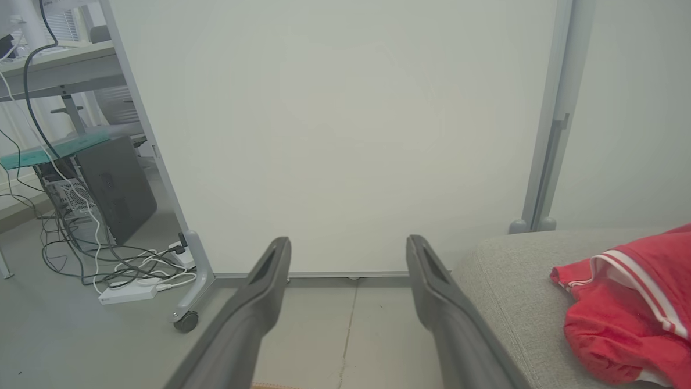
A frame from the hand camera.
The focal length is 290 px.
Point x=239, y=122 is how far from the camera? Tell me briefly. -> Judging by eye, point x=239, y=122 is 72.5 cm from the camera.
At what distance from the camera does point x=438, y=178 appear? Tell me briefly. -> The camera sees point x=438, y=178 at a depth of 72.7 cm.
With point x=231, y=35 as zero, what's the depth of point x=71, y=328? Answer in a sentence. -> The camera's distance to point x=71, y=328 is greater than its distance to point x=231, y=35 by 18.7 cm.
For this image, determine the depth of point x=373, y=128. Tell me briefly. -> Along the camera's viewing axis, point x=373, y=128 is 69.8 cm out.
